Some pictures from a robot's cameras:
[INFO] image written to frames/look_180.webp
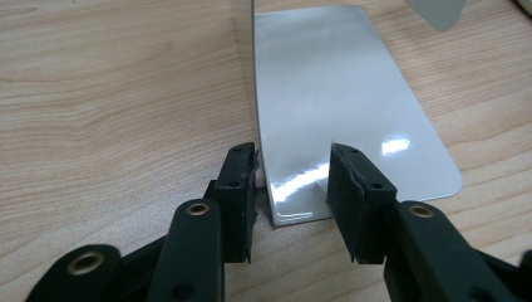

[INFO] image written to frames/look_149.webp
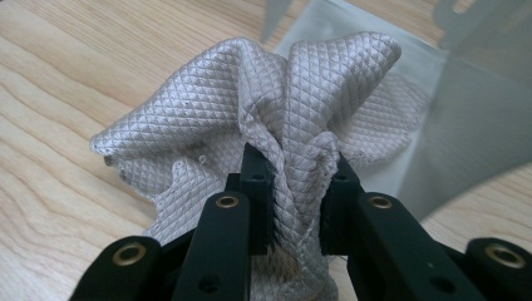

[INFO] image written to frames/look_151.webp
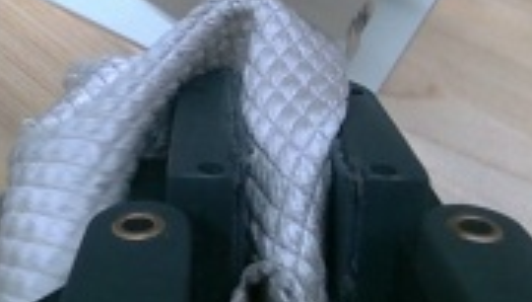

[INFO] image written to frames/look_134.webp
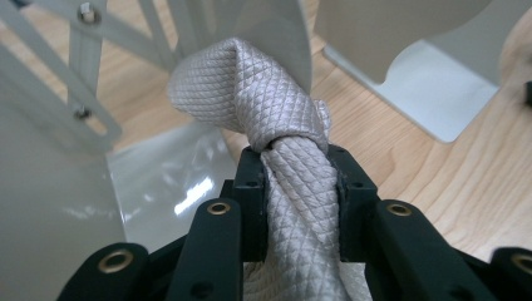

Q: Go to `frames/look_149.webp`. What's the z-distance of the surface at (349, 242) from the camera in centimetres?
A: 7.6 cm.
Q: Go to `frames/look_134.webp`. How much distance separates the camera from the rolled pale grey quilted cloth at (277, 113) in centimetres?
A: 9.4 cm.
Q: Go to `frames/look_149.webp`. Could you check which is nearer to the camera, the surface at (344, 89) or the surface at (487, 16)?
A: The surface at (344, 89).
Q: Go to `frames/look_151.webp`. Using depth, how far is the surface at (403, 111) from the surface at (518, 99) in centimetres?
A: 3.5 cm.
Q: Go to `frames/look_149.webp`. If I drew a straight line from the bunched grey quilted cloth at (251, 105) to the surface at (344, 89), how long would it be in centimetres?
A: 3.0 cm.
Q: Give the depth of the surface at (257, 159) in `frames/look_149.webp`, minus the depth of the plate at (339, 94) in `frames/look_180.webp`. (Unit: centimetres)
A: -5.8 cm.
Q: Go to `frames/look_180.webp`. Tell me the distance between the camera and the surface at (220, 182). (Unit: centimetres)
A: 7.3 cm.
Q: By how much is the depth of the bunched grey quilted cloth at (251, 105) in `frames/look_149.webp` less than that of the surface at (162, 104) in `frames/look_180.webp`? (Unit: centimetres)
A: 4.9 cm.
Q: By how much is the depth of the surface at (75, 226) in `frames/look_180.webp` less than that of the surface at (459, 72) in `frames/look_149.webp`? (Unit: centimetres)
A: 5.2 cm.
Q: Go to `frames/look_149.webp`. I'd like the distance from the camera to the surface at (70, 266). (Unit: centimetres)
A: 9.9 cm.
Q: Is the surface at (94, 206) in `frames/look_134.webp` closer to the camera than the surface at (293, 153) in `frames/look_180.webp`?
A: No.
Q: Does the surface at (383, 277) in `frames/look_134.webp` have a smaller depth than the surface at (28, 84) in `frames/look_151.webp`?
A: Yes.
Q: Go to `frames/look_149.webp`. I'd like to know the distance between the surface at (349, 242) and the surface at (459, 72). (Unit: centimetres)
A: 13.6 cm.
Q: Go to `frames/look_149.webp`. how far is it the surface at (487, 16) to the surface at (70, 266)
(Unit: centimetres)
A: 22.2 cm.
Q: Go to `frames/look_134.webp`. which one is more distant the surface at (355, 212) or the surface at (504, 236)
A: The surface at (504, 236).
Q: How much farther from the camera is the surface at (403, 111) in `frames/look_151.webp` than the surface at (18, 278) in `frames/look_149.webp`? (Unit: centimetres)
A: 10.3 cm.
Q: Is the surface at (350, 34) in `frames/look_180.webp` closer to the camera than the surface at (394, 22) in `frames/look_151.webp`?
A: Yes.
